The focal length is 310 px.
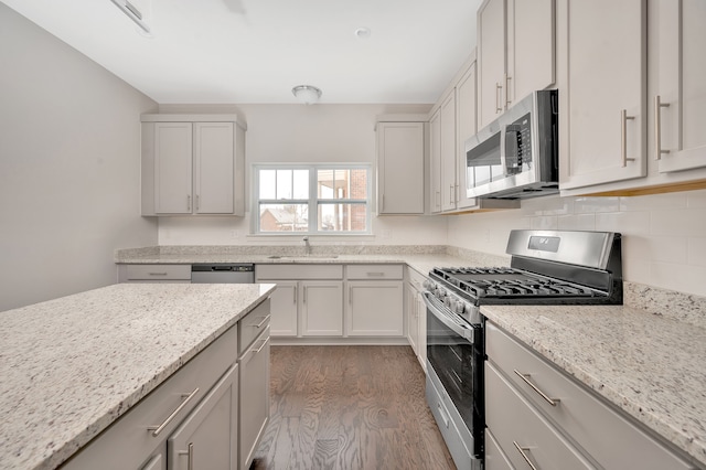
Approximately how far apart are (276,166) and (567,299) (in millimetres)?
3320

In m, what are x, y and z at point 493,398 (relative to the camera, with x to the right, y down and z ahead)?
(0.57, 0.67, 1.27)

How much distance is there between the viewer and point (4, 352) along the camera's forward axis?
0.84 meters

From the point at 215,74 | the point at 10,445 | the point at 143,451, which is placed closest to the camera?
the point at 10,445

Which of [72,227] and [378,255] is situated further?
[378,255]

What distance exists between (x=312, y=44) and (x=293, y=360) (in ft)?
9.05

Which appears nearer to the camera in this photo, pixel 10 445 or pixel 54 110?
pixel 10 445

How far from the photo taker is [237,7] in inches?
84.1

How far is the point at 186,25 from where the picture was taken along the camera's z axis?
2334 mm

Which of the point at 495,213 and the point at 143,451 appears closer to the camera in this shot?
the point at 143,451

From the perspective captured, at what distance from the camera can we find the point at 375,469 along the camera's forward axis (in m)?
1.62

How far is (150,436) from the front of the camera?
73 centimetres

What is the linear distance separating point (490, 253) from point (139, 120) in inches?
152

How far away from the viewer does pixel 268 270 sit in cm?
319

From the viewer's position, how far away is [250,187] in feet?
12.5

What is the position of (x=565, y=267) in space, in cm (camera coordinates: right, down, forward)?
(109, 17, 161)

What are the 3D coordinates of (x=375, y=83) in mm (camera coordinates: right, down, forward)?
(233, -1564, 3223)

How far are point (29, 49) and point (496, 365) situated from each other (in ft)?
12.0

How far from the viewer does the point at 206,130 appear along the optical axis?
137 inches

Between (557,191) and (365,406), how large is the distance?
6.00 ft

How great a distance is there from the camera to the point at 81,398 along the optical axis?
0.61 m

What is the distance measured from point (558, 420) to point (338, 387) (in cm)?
182

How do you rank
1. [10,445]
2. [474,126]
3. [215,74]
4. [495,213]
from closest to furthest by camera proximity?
1. [10,445]
2. [474,126]
3. [495,213]
4. [215,74]
